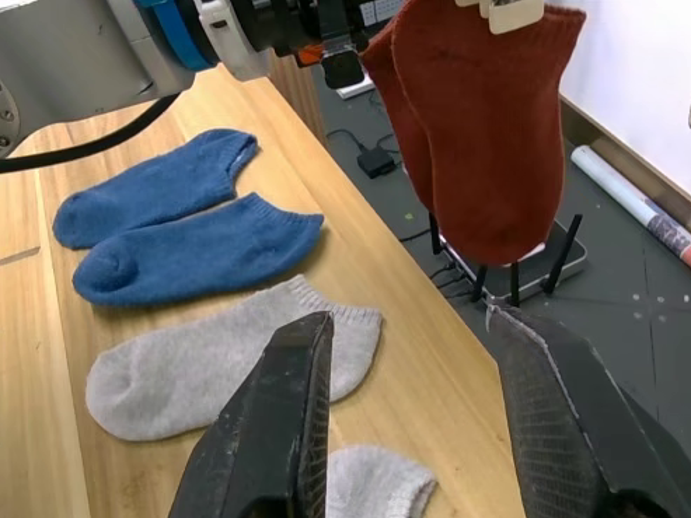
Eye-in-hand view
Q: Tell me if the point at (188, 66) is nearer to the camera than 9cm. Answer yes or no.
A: No.
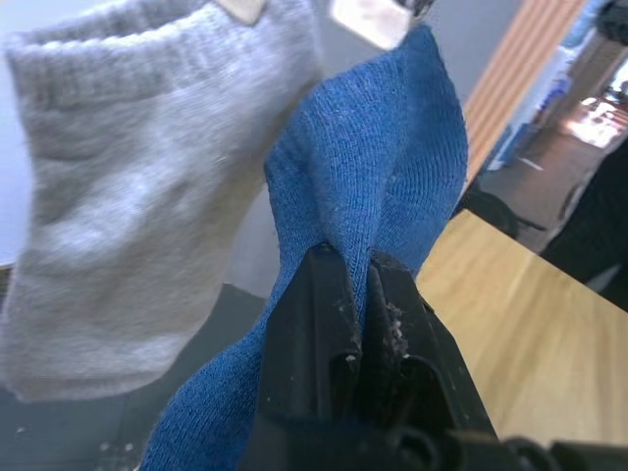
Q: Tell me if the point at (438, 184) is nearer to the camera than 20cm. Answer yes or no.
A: Yes.
